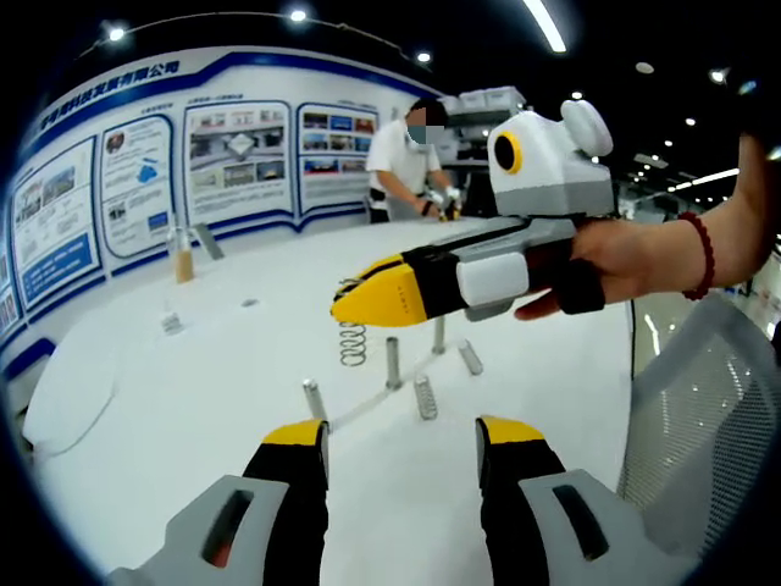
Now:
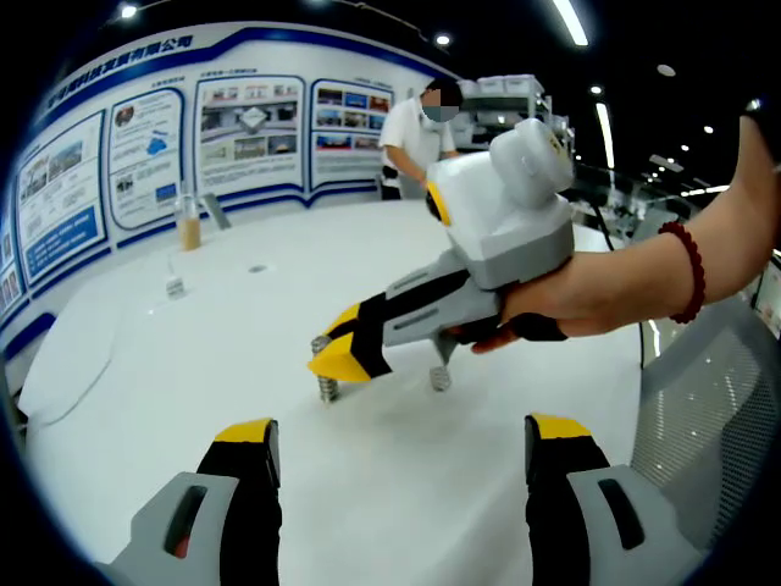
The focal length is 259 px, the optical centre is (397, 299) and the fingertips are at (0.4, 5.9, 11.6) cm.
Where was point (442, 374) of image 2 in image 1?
[430, 404]
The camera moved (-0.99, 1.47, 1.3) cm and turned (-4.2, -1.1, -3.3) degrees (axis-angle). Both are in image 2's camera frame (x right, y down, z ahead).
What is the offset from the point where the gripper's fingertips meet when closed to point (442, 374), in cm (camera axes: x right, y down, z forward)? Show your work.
Match in image 1: (430, 404)
Lens distortion: small
Without the rotation = (430, 404) rotated by (4.2, 1.1, 3.3) degrees = (429, 385)
Shift in x = 429 - 442 = -13 px
Pixels from centre = 429 - 397 = 32 px
Depth = (focal length × move right - pixels from centre × move ahead) / shift = (259 × (-0.99) - 32 × 1.3) / (-13) = (-256.41 - 41.6) / (-13) = -298.01 / (-13) = 22.9 cm
Right of the camera ≈ 4.2 cm
Down from the camera ≈ 7.0 cm
From the fingertips = (right, down, depth) - fingertips = (4.2, 7.0, 22.9) - (0.4, 5.9, 11.6) = (3.8, 1.1, 11.3) cm
Between the fingers? no
